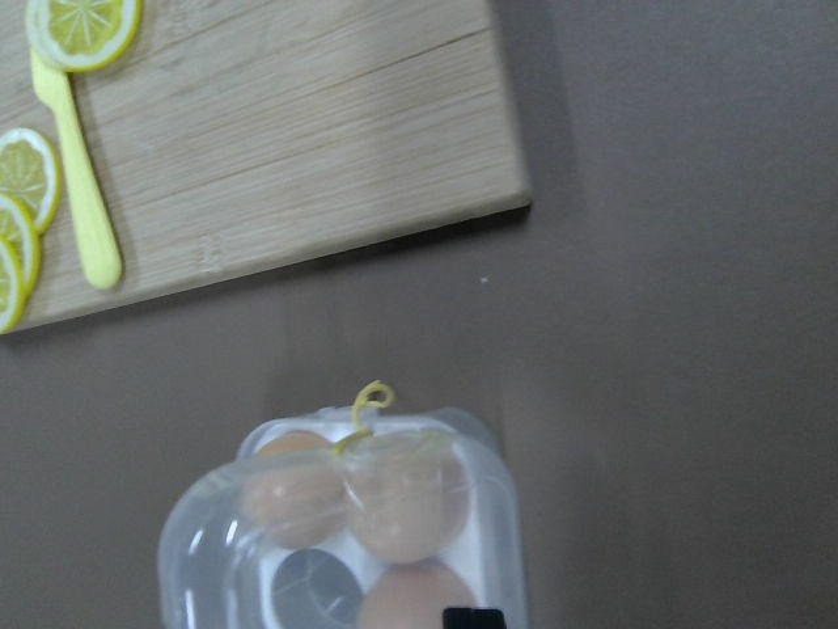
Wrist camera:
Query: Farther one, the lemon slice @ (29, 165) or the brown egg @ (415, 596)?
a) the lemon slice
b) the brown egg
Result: a)
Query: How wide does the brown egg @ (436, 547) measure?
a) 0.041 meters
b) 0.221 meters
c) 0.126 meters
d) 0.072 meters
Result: a)
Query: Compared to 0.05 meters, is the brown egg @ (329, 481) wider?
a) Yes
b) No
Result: b)
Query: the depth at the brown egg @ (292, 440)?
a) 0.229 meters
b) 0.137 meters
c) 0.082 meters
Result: a)
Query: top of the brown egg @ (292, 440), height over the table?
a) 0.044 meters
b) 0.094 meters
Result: a)
